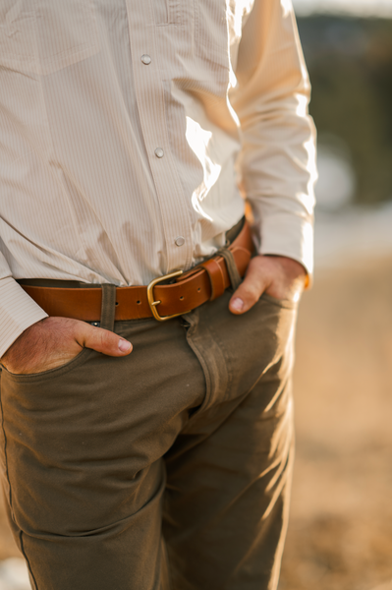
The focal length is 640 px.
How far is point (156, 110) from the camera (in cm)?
61.8
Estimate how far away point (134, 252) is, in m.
0.649
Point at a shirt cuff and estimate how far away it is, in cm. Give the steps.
Position in the image: (287, 239)
Endpoints: (254, 219), (312, 259)
Span in the image = √((312 - 254)² + (259 - 219)²) = 70 px
Actual span ≈ 8.7 cm
Depth = focal length × actual span / span in the image = 640 × 8.7 / 70 = 79.5 cm
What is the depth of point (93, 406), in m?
0.628
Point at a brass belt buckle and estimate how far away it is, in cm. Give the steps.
Position in the image: (156, 303)
Endpoints: (159, 321), (162, 276)
Span in the image = √((162 - 159)² + (321 - 276)²) = 45 px
Actual span ≈ 4.4 cm
Depth = focal length × actual span / span in the image = 640 × 4.4 / 45 = 62.6 cm
